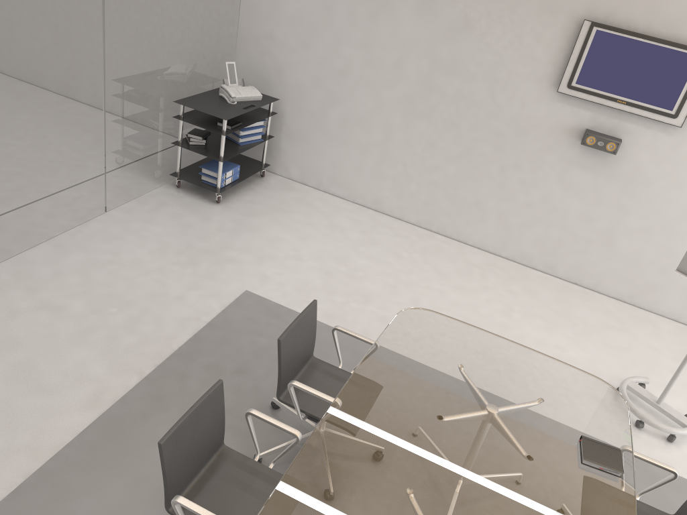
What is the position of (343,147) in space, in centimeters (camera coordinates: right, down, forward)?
(0, -112, 610)

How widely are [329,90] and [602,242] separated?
2973 millimetres

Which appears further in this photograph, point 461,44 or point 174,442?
point 461,44

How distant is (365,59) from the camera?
18.5 feet

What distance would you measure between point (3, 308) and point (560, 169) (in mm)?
4559

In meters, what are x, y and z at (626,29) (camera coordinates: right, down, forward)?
(2.24, -1.80, 4.71)

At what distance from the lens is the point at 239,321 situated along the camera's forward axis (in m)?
4.24

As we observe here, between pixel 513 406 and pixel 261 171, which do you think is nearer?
pixel 513 406

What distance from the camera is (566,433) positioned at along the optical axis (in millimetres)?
2853

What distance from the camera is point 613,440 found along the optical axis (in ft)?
9.44

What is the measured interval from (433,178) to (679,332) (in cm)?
262

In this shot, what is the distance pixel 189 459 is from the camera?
2.48 meters

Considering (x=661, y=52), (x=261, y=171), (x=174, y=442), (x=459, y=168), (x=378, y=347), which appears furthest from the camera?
(x=261, y=171)

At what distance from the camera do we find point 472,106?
17.8 ft

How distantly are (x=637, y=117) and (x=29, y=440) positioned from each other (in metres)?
4.94

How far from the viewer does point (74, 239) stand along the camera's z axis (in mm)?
4710

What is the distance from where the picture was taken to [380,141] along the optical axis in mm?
5909

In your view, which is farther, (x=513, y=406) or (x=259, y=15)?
(x=259, y=15)

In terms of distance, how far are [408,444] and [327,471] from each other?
0.41 meters

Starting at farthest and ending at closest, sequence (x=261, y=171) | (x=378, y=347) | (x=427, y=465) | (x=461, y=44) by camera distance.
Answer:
(x=261, y=171)
(x=461, y=44)
(x=378, y=347)
(x=427, y=465)

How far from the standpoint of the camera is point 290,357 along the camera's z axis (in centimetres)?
308

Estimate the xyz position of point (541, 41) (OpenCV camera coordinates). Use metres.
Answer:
(1.65, -1.81, 4.98)

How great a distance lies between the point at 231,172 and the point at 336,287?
1720 millimetres
